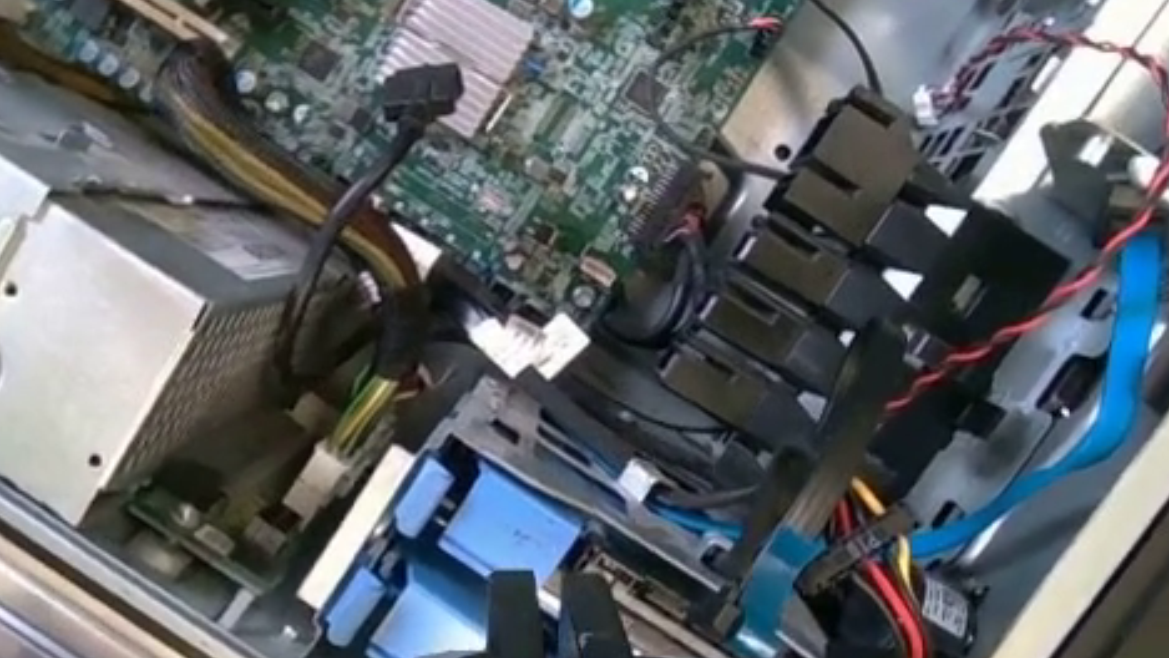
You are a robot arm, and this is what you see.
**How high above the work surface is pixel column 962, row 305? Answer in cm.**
9.9 centimetres

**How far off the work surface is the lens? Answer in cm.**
37.5 centimetres

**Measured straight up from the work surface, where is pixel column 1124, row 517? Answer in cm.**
17.1 centimetres

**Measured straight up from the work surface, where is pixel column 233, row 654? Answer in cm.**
16.8 centimetres

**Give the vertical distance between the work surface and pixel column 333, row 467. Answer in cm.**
10.2 centimetres

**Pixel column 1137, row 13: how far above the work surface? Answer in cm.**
9.5 centimetres

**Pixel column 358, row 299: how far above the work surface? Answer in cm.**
2.1 centimetres

